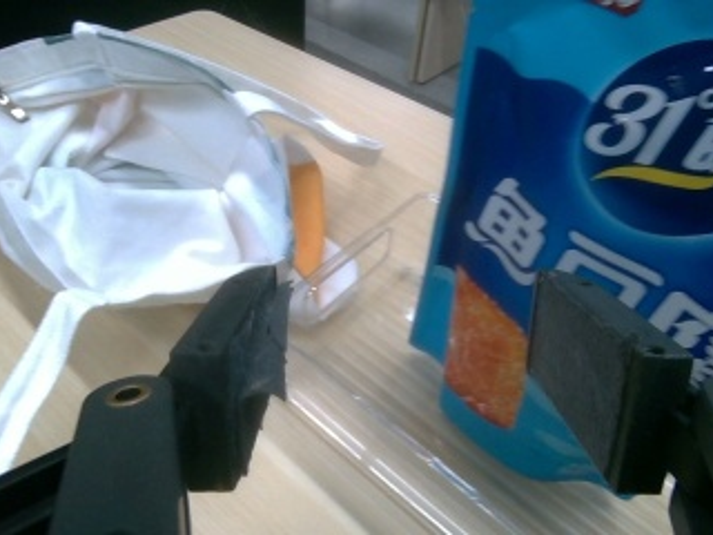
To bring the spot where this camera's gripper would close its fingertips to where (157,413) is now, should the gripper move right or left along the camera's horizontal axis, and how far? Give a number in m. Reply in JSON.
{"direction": "left", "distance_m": 0.035}

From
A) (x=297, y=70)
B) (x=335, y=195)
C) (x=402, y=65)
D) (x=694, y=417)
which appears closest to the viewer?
(x=694, y=417)

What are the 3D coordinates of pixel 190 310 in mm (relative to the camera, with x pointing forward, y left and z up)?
(356, 122, -32)

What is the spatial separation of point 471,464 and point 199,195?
247 mm

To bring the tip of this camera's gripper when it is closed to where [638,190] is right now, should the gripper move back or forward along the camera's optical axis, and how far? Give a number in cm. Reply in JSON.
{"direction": "forward", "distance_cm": 5.9}

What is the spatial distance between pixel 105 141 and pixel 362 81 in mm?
314

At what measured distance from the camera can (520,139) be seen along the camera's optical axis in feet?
0.639

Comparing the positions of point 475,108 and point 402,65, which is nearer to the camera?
point 475,108

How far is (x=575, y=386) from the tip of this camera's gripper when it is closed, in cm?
4.2

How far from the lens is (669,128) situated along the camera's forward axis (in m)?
0.159

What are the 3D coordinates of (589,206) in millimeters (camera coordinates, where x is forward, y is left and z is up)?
(184, -89, 23)

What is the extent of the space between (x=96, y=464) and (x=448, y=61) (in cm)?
221.8

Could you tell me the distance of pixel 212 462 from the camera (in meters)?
0.072

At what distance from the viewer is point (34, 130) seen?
422 millimetres

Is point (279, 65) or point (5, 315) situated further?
point (279, 65)

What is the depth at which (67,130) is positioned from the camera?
42.6cm

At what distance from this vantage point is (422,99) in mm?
1899

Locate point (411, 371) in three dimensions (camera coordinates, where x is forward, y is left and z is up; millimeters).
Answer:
(333, -38, -71)

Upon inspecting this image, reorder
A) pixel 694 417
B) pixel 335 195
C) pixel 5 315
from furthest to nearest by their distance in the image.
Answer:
pixel 335 195
pixel 5 315
pixel 694 417

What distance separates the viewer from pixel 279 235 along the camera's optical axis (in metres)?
0.303

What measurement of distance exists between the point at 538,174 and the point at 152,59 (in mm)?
304

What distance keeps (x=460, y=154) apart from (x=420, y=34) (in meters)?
1.844

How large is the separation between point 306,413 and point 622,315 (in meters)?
0.255

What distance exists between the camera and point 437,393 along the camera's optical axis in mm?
323

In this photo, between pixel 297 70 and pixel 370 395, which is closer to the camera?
pixel 370 395

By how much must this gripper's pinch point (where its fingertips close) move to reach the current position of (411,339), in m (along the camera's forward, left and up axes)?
(0.220, -0.028, -0.043)

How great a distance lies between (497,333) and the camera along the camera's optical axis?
0.788 ft
